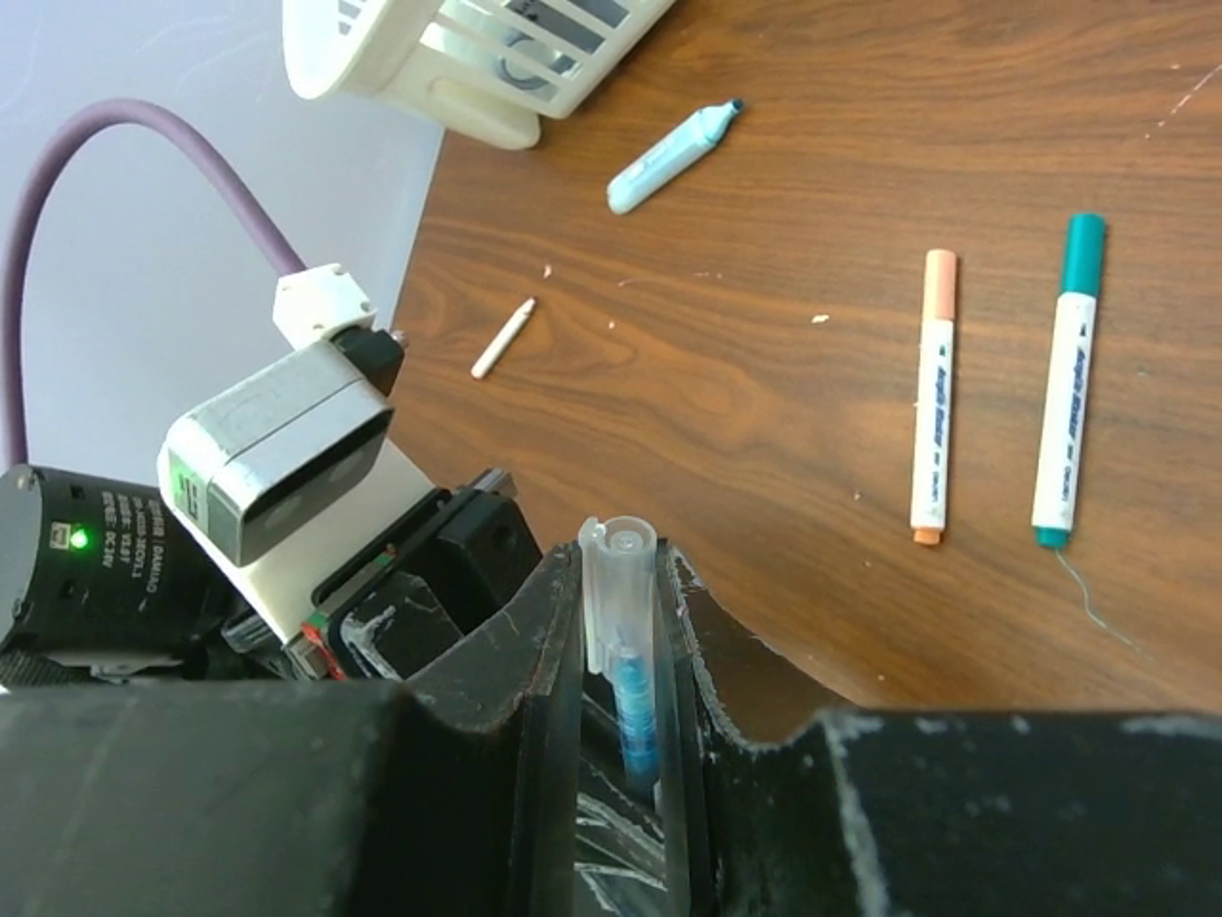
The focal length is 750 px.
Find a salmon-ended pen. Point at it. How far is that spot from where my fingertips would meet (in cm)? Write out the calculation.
Where the fingertips would meet: pixel (619, 561), depth ≈ 14.9 cm
Salmon-ended pen: pixel (932, 396), depth ≈ 30.5 cm
Ahead = object depth - fingertip depth = 30.5 - 14.9 = 15.6 cm
Right of the fingertips ≈ 12.6 cm
Down from the fingertips ≈ -4.8 cm
Distance = sqrt(ahead^2 + right^2 + down^2) = sqrt(15.6^2 + 12.6^2 + (-4.8)^2) = 20.6 cm
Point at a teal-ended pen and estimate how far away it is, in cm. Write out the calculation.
Position in the image: (1062, 379)
Edges: (1050, 549), (1086, 214)
Span in the image = sqrt((1086 - 1050)^2 + (549 - 214)^2) = 337 px
Real span ≈ 12.2 cm
Depth = focal length * real span / span in the image = 750 * 12.2 / 337 = 27.2 cm
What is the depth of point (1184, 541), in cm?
24.6
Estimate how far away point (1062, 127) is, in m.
0.289
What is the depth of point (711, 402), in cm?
40.3
